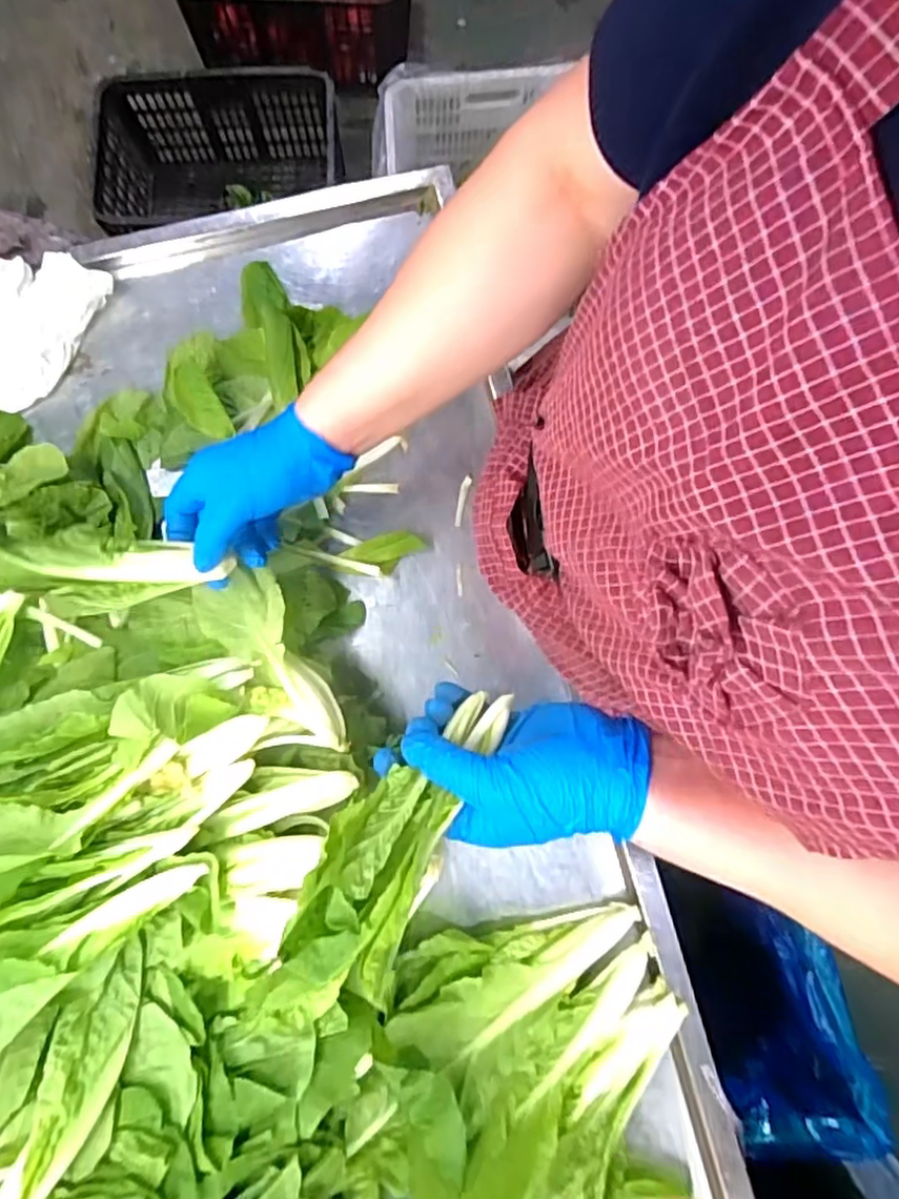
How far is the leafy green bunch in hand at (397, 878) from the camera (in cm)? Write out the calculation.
Edges: (457, 701), (318, 1019)
True span: about 19.1 cm
Apparent span = sqrt((457 - 318)^2 + (1019 - 701)^2) = 347 px
Focal length: about 670 px
Depth = focal length * true span / apparent span = 670 * 19.1 / 347 = 36.9 cm
